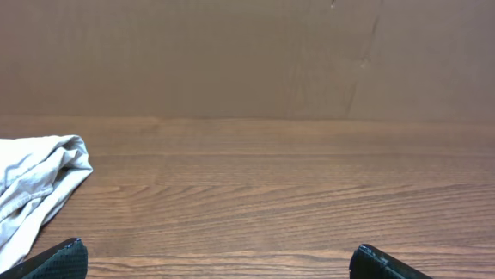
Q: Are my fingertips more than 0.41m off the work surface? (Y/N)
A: N
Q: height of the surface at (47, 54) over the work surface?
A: 0.123m
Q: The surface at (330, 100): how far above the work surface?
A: 0.046m
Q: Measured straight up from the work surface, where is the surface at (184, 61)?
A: 0.119m
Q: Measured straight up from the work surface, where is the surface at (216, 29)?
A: 0.179m
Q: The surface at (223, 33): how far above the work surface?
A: 0.172m
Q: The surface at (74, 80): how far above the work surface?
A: 0.075m
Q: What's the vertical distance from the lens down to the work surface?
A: 0.243m
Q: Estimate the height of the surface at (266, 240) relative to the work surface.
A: 0.000m
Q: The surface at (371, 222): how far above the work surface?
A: 0.000m
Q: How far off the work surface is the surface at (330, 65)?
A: 0.120m
